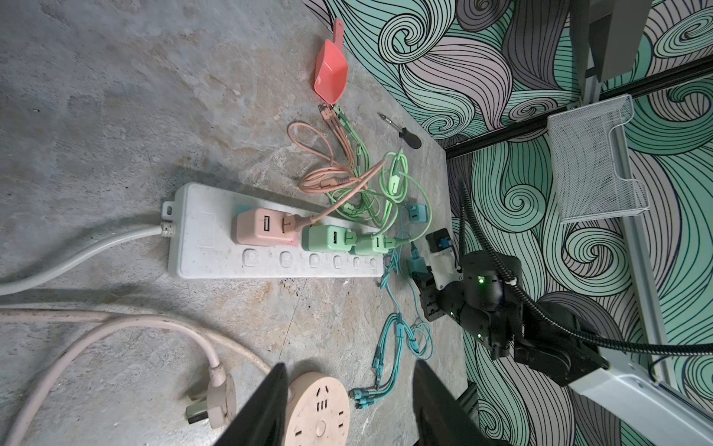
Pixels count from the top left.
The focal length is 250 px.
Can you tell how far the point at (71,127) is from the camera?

Maybe 18.6cm.

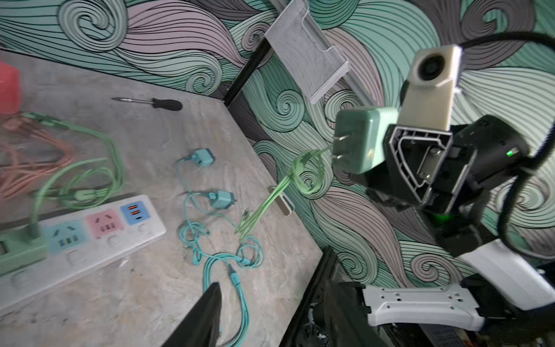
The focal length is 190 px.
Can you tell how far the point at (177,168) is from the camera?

Maybe 46.7cm.

